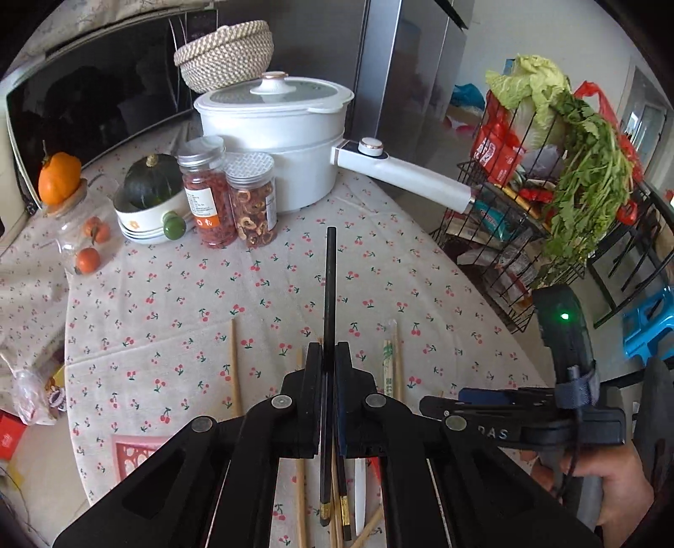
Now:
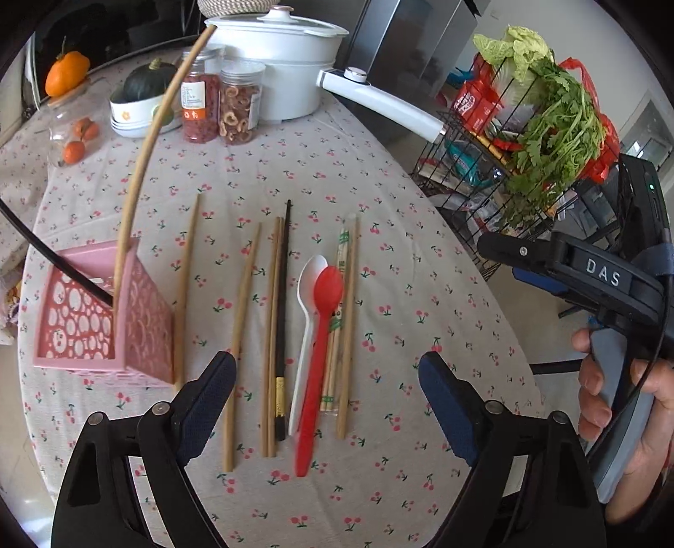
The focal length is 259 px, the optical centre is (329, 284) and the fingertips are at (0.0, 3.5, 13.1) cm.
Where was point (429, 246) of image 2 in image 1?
[469, 334]
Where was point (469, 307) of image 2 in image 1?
[510, 388]
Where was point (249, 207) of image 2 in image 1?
[288, 329]
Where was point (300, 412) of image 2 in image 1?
[362, 516]
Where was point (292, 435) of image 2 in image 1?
[357, 535]
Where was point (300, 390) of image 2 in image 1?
[360, 500]
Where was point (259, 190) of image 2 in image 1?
[294, 307]
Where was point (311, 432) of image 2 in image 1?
[373, 530]
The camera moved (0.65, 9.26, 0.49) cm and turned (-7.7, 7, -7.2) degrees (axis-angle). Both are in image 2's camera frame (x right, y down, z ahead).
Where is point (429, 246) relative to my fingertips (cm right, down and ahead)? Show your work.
In image 1: (469, 334)
Lens distortion: too large to triangulate
Depth: about 31.8 cm
Right of the camera: about 13.0 cm
Down from the camera: about -4.9 cm
From the fingertips = (right, down, depth) - fingertips = (13.0, -4.9, 31.8) - (0.0, 3.5, 13.1) = (13.0, -8.4, 18.7) cm
Between the fingers? no
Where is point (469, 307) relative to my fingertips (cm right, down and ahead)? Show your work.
In image 1: (510, 388)
Lens distortion: too large to triangulate
Depth: about 28.5 cm
Right of the camera: about 17.2 cm
Down from the camera: about 2.8 cm
From the fingertips = (right, down, depth) - fingertips = (17.2, 2.8, 28.5) - (0.0, 3.5, 13.1) = (17.2, -0.7, 15.4) cm
Between the fingers? no
